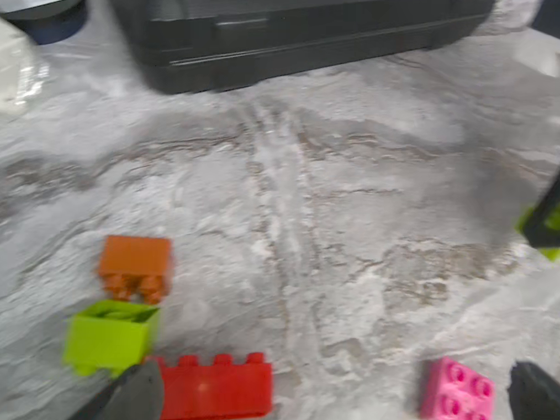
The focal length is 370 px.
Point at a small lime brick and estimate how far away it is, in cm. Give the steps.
Pixel: (111, 335)
Opposite edges: (106, 370), (115, 301)
Apparent size = sqrt((115 - 106)^2 + (370 - 301)^2) = 70 px
Actual size: about 3.3 cm
Distance from the camera = focal length * actual size / apparent size = 370 * 3.3 / 70 = 17.4 cm
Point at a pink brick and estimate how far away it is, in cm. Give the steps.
Pixel: (459, 402)
Opposite edges: (421, 397), (494, 406)
Apparent size = sqrt((494 - 421)^2 + (406 - 397)^2) = 74 px
Actual size: about 4.1 cm
Distance from the camera = focal length * actual size / apparent size = 370 * 4.1 / 74 = 20.5 cm
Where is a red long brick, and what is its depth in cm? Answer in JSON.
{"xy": [215, 391], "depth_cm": 16.8}
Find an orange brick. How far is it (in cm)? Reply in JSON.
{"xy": [133, 264], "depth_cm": 18.8}
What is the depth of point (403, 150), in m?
0.320
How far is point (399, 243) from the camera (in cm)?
27.1
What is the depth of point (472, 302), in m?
0.260
